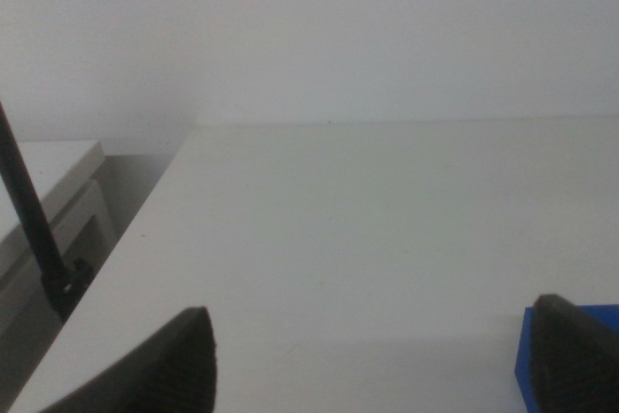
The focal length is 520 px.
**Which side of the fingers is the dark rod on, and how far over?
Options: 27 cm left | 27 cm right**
27 cm left

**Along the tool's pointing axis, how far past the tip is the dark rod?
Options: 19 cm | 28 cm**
28 cm

